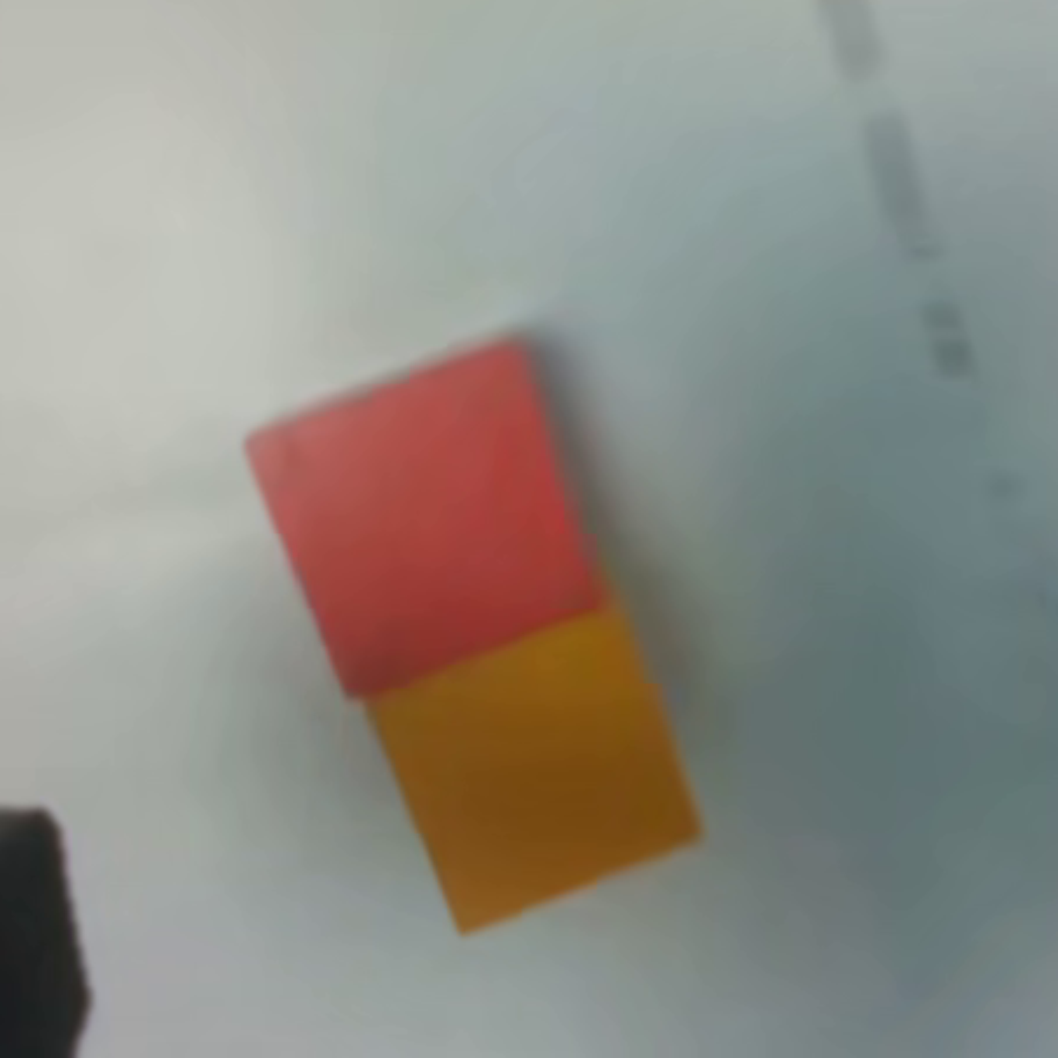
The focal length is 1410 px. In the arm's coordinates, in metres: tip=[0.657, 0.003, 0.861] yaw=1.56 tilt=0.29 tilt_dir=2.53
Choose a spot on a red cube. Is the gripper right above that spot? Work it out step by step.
Red cube: pixel (431, 509)
Where the gripper would land: (528, 636)
Error right in the picture ≈ -0.013 m
Error up in the picture ≈ 0.018 m
Picture right, in the arm's axes = (cos(yaw), sin(yaw)) = (cos(1.56), sin(1.56)) = (0.011, 1.000)
Picture up, in the arm's axes = (-sin(yaw), cos(yaw)) = (-1.000, 0.011)
Move = error right × picture right + error up × picture up = -0.013 × (0.011, 1.000) + 0.018 × (-1.000, 0.011) = (-0.018, -0.013) m
Goal = tip + move = (0.657, 0.003) + (-0.018, -0.013) = (0.639, -0.010) m
Length of the move = √((-0.018)² + (-0.013)²) = 0.022 m
Lined up (within 0.02 m)? 0.022 ≥ 0.02, so no
